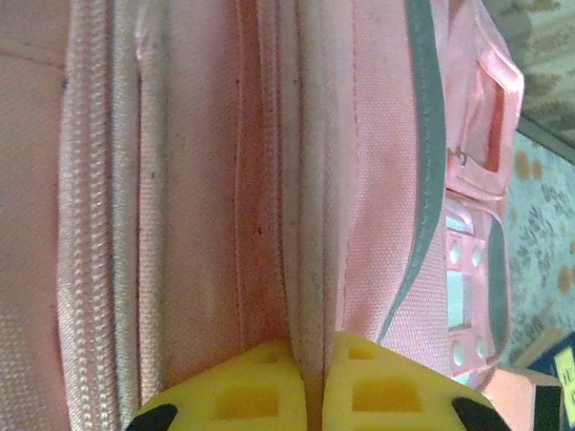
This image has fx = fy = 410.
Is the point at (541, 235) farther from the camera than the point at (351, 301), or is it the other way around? the point at (541, 235)
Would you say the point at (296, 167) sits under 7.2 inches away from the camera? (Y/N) Y
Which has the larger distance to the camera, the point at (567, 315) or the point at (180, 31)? the point at (567, 315)
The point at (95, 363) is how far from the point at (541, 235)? 22.1 inches
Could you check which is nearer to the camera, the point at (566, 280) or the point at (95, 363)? the point at (95, 363)
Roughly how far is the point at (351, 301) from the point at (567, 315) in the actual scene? 22.9 inches
